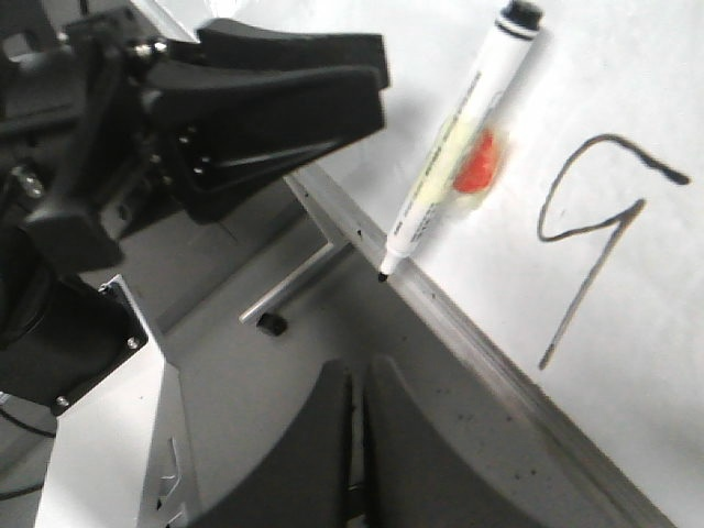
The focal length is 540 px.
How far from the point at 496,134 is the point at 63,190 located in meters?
0.165

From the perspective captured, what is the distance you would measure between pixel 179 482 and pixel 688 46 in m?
0.504

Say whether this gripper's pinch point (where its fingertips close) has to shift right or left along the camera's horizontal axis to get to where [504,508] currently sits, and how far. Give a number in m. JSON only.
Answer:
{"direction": "right", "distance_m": 0.017}

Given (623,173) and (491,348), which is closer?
(623,173)

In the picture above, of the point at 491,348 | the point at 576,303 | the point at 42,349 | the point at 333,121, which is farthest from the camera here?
the point at 42,349

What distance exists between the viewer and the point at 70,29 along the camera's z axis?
187 mm

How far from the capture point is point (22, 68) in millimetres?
194

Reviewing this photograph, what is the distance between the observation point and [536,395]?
0.234m

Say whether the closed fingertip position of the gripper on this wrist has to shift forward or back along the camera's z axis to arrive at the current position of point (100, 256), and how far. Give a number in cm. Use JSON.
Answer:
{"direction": "forward", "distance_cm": 4.6}

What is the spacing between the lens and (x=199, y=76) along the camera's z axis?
6.92 inches

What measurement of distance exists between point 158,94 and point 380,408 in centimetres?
12.7

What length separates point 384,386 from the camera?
9.8 centimetres

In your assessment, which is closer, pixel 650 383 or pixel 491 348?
pixel 650 383

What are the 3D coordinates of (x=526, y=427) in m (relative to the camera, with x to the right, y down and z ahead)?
(0.074, 0.076, 0.235)

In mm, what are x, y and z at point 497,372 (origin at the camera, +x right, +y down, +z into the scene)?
(65, 55, 247)

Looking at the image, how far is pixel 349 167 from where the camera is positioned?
0.316 m

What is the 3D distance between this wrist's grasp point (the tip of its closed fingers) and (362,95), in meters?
0.103

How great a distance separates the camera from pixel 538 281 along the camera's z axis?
0.225 metres

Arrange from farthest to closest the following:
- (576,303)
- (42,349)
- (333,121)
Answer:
(42,349)
(576,303)
(333,121)

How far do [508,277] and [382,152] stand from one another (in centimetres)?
9.9

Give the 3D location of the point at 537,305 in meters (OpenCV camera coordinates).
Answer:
(0.076, 0.022, 0.228)

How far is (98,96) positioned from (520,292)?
6.99 inches

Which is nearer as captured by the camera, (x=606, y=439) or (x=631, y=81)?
(x=631, y=81)

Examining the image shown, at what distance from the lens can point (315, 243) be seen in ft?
4.754

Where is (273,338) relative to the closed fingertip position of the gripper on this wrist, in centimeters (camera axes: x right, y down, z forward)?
(-21.9, 19.4, 130.0)

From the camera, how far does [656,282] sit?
19.0cm

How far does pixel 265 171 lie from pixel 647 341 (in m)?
0.149
